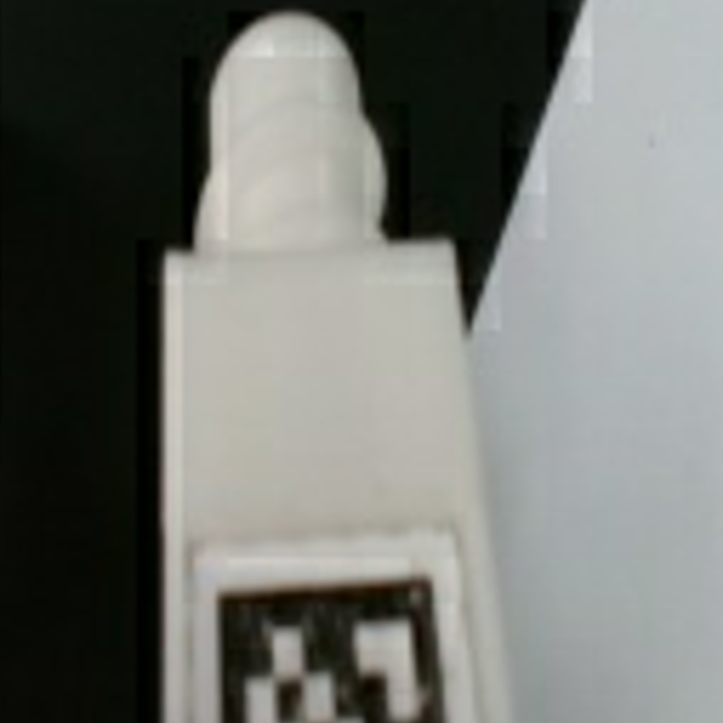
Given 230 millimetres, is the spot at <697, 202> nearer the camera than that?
yes
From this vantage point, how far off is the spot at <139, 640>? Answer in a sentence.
I'd say 108 millimetres.
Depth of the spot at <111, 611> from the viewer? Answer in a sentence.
I'd say 109 millimetres.
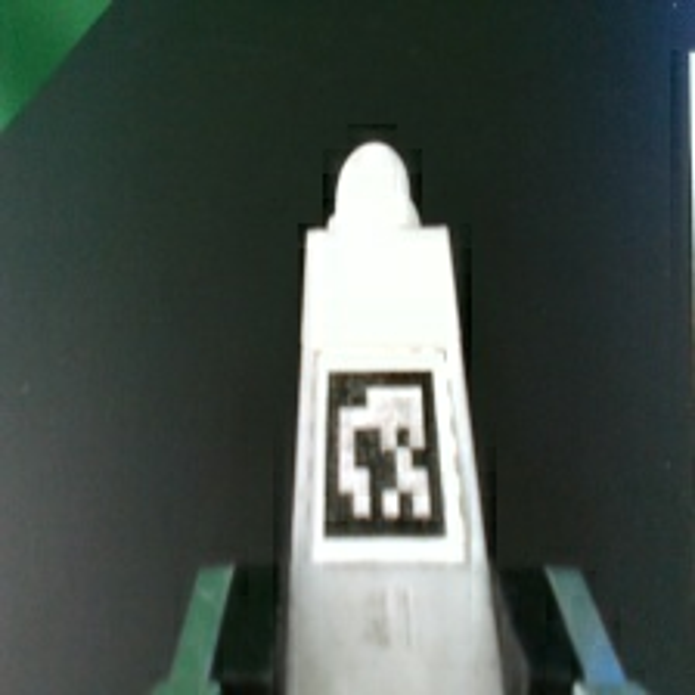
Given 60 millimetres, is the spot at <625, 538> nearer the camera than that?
no
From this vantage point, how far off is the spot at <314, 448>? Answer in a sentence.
I'd say 84 millimetres.
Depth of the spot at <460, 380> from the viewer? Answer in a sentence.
I'd say 88 millimetres.
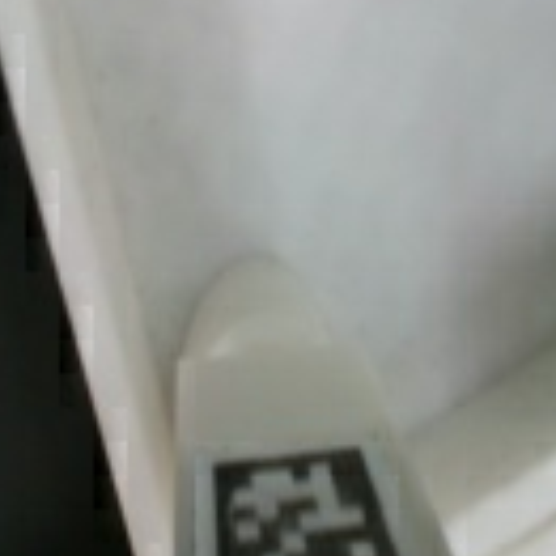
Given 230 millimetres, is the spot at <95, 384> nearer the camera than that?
yes
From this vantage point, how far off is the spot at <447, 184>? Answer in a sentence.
I'd say 144 millimetres.
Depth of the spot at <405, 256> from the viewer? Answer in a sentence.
I'd say 145 millimetres.
